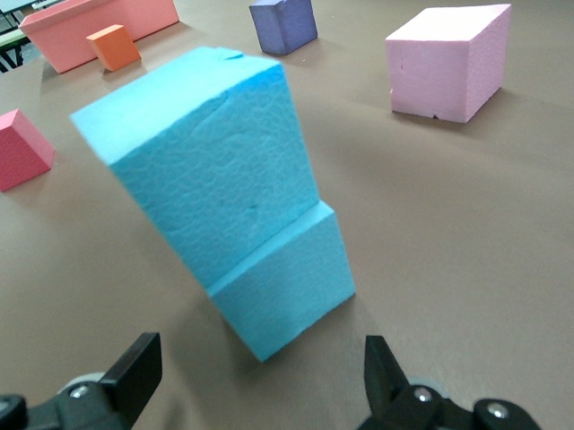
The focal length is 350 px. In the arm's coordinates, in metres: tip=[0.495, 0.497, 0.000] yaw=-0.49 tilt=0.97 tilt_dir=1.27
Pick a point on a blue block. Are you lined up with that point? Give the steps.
Blue block: pixel (296, 278)
Spot straight below the gripper: (266, 342)
Gap right in the image ≈ 0.022 m
Gap up in the image ≈ 0.015 m
Image right, in the arm's axes = (cos(yaw), sin(yaw)) = (cos(-0.49), sin(-0.49)) = (0.882, -0.471)
Image up, in the arm's axes = (-sin(yaw), cos(yaw)) = (0.471, 0.882)
Move = gap right · image right + gap up · image up = 0.022 · (0.882, -0.471) + 0.015 · (0.471, 0.882) = (0.026, 0.003) m
Goal = tip + move = (0.495, 0.497) + (0.026, 0.003) = (0.521, 0.500) m
Length of the move = √(0.026² + 0.003²) = 0.026 m
Lined up (within 0.02 m)? 0.026 ≥ 0.02, so no
